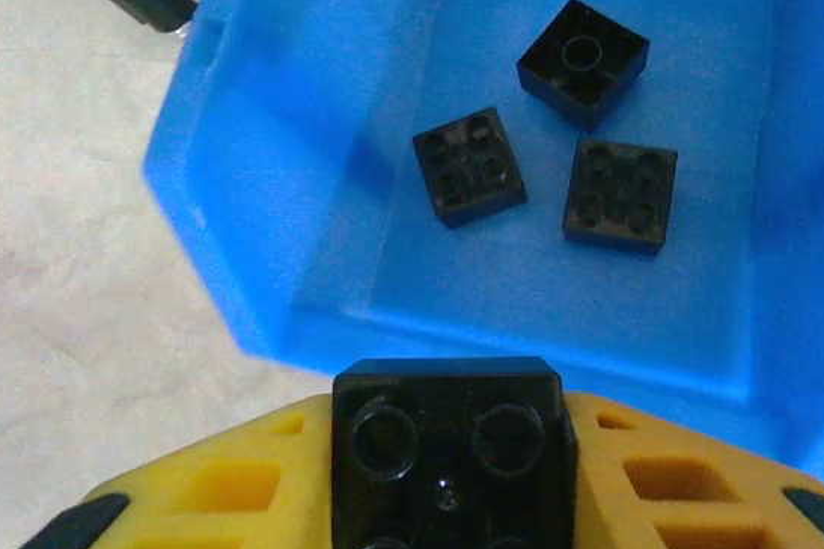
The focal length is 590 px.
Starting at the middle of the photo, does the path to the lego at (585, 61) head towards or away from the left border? away from
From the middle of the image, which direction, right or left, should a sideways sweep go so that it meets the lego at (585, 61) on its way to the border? right
